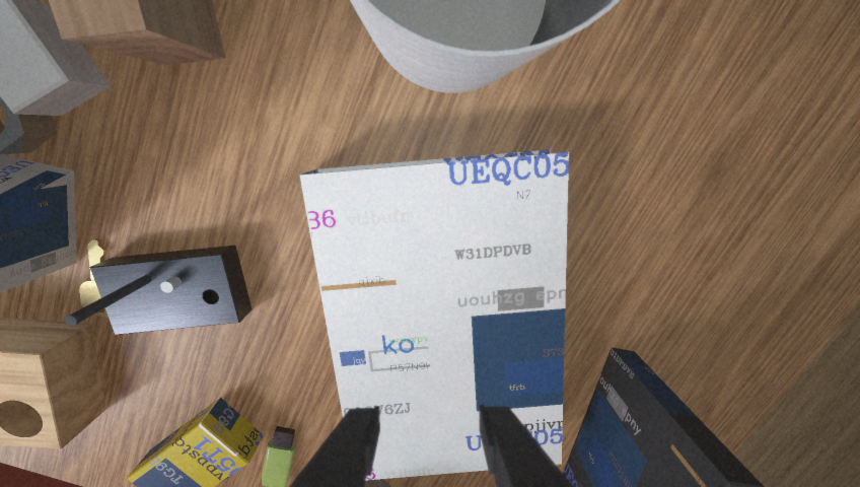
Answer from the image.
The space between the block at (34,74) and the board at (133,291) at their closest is 75 mm.
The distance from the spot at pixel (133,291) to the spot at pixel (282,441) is 128 mm.
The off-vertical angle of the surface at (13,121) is 89 degrees.
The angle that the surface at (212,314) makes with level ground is 0 degrees.
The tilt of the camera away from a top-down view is 17 degrees.
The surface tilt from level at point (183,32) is 90 degrees.
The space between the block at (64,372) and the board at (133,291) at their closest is 26 mm.
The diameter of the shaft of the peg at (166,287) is 6 mm.
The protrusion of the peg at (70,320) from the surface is 45 mm.
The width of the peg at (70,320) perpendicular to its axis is 5 mm.
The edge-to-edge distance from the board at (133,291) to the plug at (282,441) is 81 mm.
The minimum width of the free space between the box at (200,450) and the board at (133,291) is 57 mm.
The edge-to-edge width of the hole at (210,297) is 9 mm.
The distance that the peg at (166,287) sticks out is 7 mm.
